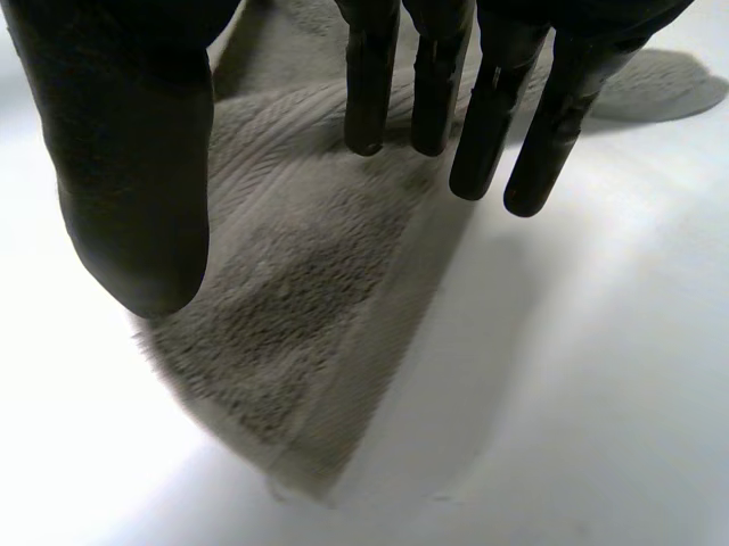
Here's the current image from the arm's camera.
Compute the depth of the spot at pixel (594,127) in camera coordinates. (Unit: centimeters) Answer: 23.8 centimeters
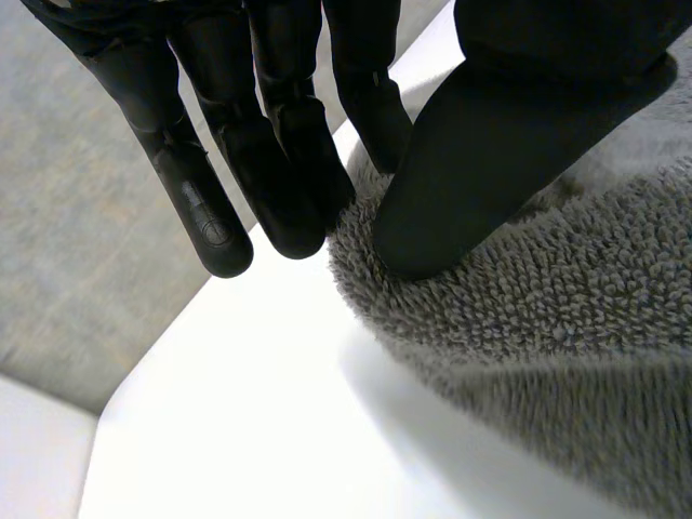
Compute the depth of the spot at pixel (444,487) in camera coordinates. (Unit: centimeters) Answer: 18.0 centimeters
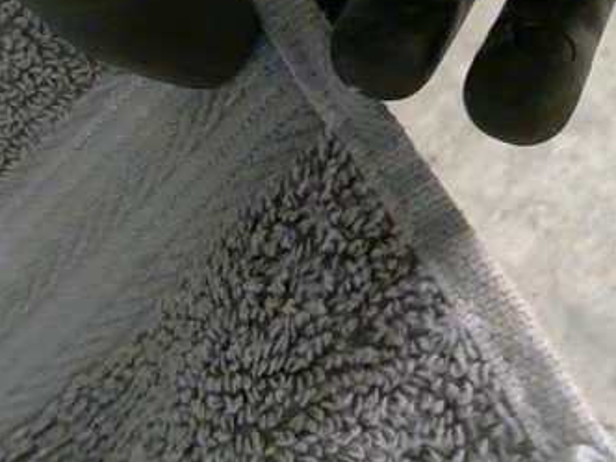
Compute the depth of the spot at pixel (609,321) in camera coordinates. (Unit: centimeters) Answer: 65.6 centimeters
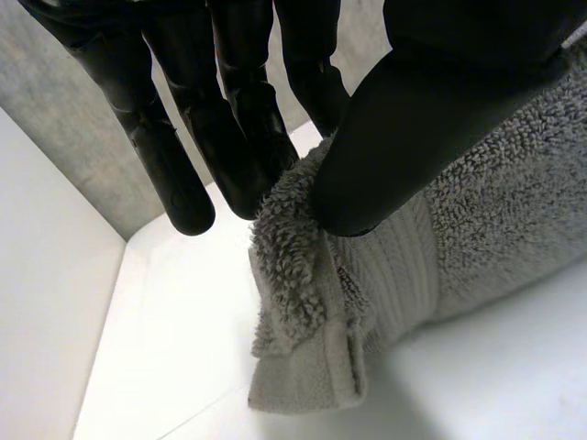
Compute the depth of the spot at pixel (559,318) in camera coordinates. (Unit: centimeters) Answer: 20.2 centimeters
